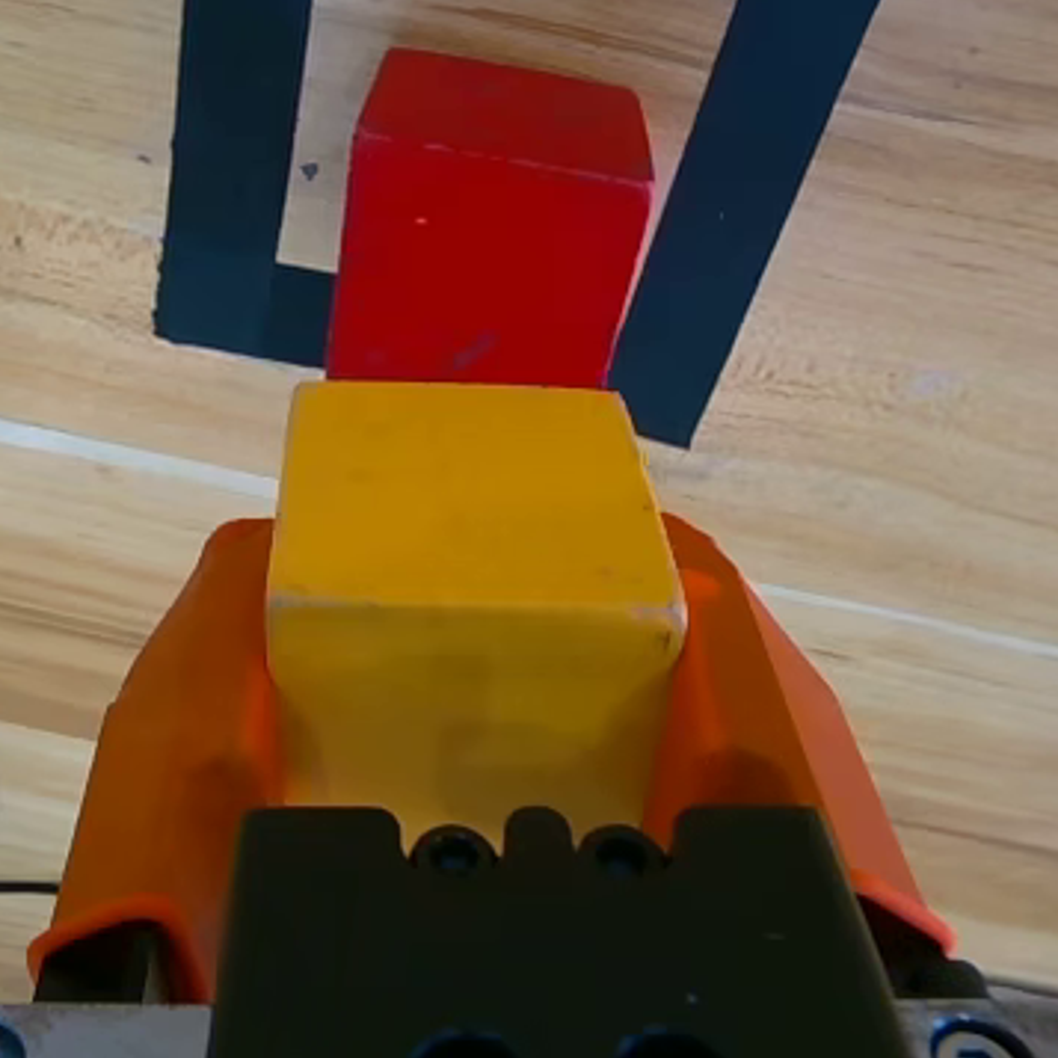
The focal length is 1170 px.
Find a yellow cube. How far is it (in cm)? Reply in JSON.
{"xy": [475, 597], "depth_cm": 11.4}
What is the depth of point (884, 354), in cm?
20.3
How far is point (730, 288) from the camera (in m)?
0.198
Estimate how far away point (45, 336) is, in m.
0.218
